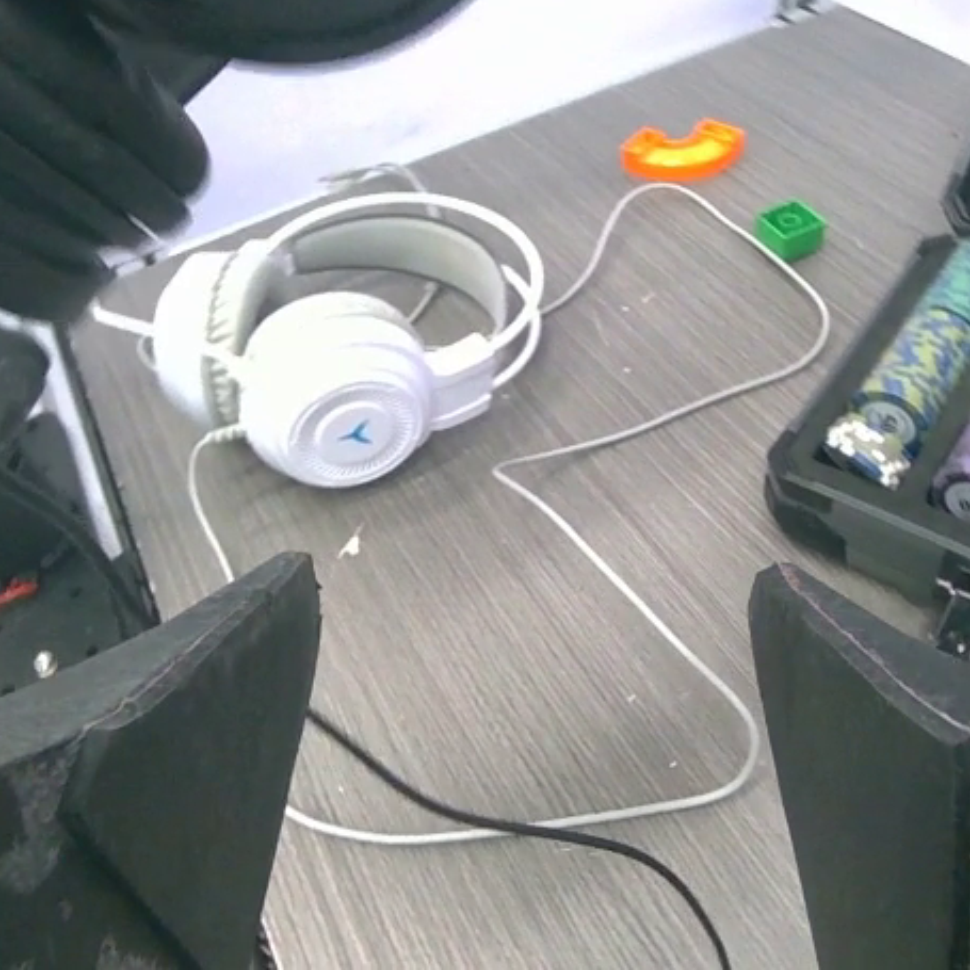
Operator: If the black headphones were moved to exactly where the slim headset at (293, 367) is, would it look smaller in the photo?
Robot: yes
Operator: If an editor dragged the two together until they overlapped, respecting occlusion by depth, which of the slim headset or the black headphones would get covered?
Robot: the slim headset
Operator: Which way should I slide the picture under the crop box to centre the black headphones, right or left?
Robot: right
